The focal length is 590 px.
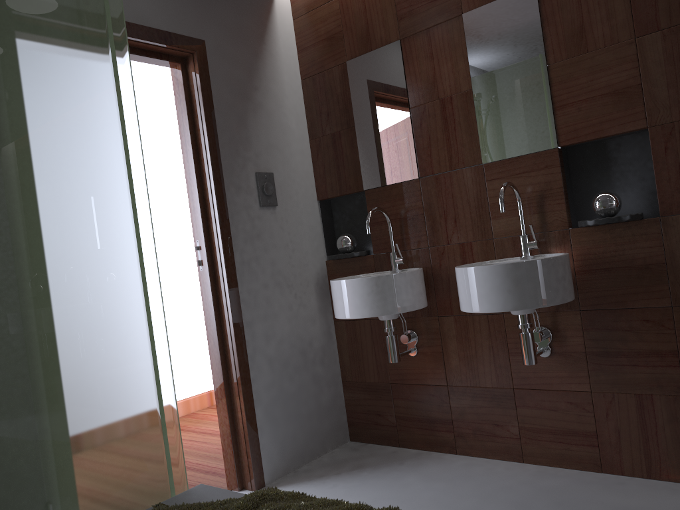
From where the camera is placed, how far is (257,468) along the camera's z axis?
2591 mm

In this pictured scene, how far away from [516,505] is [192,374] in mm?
2728

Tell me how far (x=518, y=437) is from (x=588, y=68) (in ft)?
4.92

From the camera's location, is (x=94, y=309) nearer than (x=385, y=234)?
Yes

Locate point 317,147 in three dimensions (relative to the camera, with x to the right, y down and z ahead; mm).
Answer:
(-115, -559, 3049)

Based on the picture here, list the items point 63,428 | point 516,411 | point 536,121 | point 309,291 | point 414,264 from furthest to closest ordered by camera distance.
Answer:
point 309,291, point 414,264, point 516,411, point 536,121, point 63,428

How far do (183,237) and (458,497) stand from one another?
111 inches

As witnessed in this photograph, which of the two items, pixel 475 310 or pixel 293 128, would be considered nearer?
pixel 475 310

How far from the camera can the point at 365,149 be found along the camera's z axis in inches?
112

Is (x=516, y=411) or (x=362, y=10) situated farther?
(x=362, y=10)

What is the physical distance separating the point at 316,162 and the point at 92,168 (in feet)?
5.85

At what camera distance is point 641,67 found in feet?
6.79

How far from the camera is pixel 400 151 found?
2.72m

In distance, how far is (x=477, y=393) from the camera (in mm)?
2585

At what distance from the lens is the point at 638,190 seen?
7.26ft

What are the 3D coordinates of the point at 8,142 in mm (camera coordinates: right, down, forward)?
(-689, -234, 1226)

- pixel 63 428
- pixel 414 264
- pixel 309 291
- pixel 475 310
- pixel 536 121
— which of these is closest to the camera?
pixel 63 428

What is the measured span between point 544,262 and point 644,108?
0.66 metres

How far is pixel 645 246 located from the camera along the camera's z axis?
6.92ft

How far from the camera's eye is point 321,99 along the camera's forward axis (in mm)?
3007

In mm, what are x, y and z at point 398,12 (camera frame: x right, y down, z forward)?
(264, -1101, 2672)

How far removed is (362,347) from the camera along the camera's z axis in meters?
2.97

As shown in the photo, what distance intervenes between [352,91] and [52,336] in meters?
2.00
